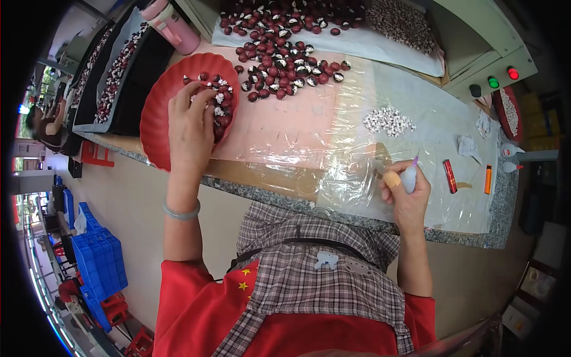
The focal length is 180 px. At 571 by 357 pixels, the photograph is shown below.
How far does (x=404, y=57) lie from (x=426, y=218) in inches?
14.03

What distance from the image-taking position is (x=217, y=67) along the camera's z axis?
307mm

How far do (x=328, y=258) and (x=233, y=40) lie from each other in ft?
1.55

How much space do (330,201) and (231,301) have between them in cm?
22.5

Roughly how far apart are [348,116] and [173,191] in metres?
0.32

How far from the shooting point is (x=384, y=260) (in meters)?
0.41

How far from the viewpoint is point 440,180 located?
0.983 ft

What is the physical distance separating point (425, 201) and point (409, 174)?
0.176 feet

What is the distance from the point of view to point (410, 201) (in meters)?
0.22

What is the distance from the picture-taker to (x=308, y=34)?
0.29 m

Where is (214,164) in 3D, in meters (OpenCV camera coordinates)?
(-0.154, -0.031, 0.335)

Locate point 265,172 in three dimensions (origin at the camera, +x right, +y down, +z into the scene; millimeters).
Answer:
(-49, -13, 322)

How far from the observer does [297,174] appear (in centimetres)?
31.8

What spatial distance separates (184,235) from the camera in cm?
25.4

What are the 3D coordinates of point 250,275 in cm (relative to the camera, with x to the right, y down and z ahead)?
(-5.8, 13.2, 22.2)

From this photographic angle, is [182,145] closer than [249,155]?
Yes

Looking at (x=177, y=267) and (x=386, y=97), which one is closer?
(x=177, y=267)

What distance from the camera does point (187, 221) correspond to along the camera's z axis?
250 millimetres

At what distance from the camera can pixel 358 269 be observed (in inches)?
9.31

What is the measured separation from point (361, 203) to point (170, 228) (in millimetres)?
335

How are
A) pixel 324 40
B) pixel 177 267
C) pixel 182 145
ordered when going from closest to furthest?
1. pixel 182 145
2. pixel 177 267
3. pixel 324 40

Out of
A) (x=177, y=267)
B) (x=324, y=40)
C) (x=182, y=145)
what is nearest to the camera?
(x=182, y=145)
